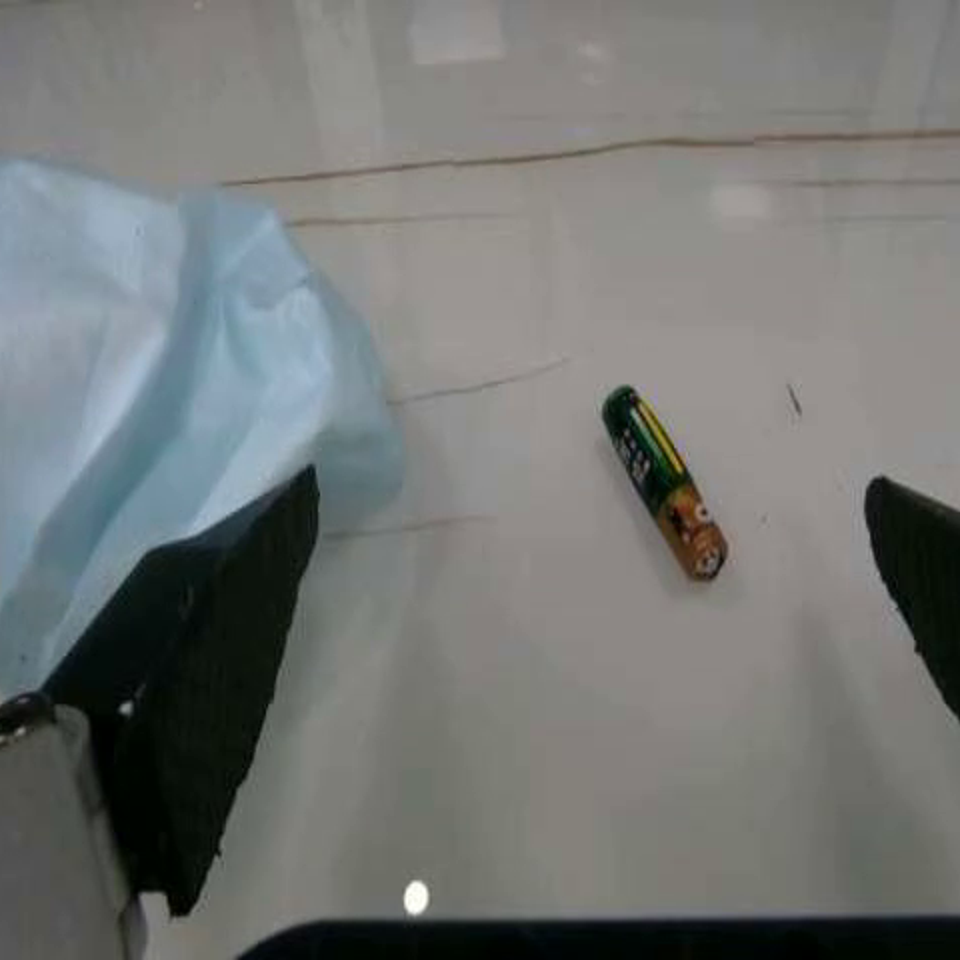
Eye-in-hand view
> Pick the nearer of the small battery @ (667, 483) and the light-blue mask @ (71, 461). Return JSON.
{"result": "light-blue mask"}
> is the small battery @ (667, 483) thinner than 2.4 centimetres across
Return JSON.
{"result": true}
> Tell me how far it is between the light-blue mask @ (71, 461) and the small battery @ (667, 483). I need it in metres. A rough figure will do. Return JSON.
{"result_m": 0.12}
